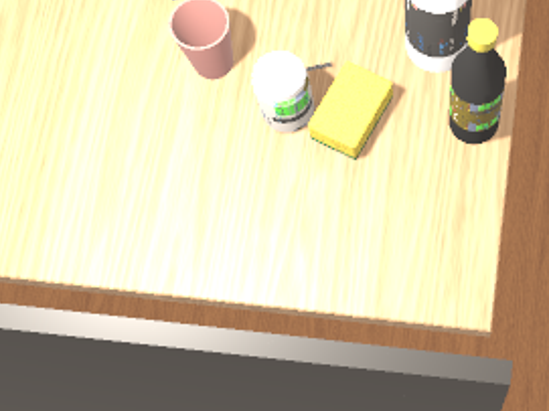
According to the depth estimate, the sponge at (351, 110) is 1.39 m from the camera.
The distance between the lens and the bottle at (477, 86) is 1.26 m.
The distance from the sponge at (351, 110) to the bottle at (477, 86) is 0.18 m.
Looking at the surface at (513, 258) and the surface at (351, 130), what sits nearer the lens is the surface at (351, 130).
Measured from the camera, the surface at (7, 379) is 1.28 m away.
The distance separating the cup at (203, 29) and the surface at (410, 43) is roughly 0.24 m.
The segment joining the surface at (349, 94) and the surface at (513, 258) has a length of 0.80 m.
